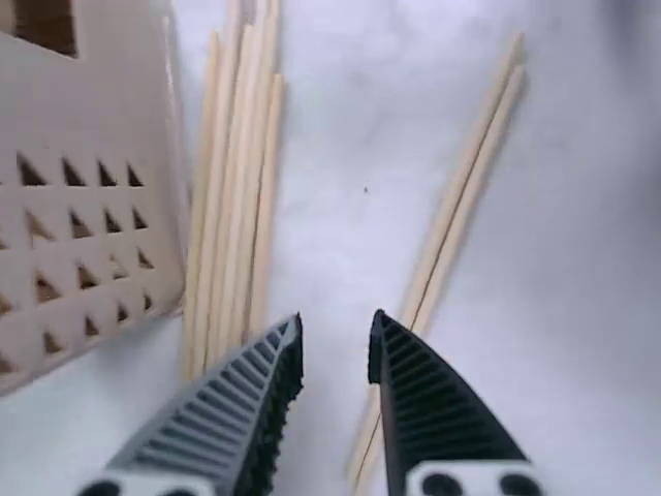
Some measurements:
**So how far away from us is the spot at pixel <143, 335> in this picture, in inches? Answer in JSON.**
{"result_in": 8.4}

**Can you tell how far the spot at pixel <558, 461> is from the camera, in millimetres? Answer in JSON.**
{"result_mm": 188}

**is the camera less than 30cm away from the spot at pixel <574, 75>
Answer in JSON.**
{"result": true}

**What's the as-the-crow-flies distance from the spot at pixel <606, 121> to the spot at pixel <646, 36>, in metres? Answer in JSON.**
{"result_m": 0.031}

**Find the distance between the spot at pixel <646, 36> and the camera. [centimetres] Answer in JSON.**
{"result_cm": 16.0}

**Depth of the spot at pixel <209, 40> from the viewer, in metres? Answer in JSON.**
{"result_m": 0.189}

